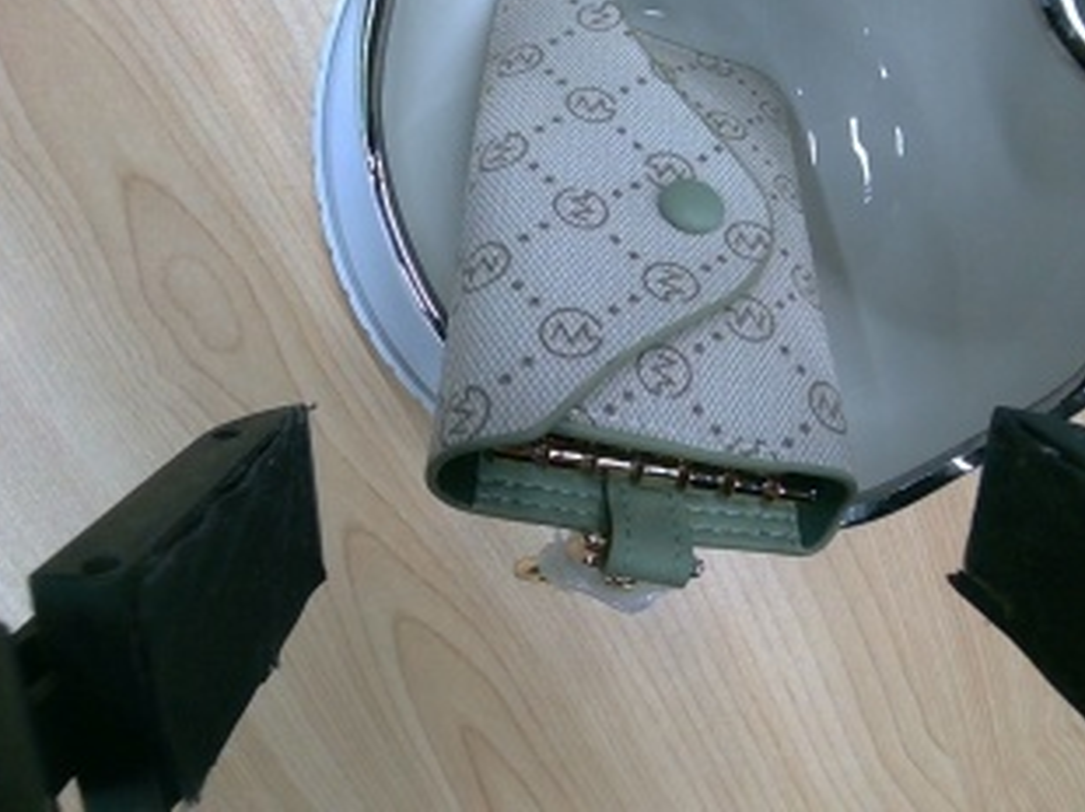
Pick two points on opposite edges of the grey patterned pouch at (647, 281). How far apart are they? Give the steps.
Physical size ≈ 5.8 cm
Endpoints: (465, 256), (818, 305)
Apparent size = sqrt((818 - 465)^2 + (305 - 256)^2) = 356 px
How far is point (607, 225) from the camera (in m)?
0.114
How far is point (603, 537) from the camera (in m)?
0.110
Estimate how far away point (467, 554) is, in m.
0.204
